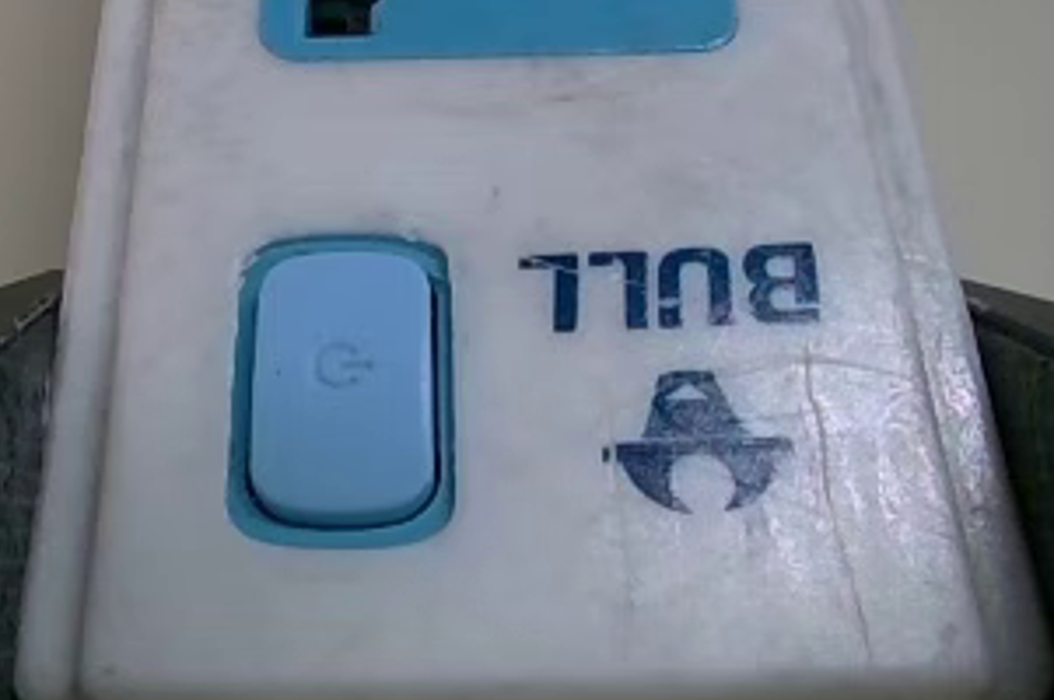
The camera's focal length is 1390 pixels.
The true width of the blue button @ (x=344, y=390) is 1 centimetre.
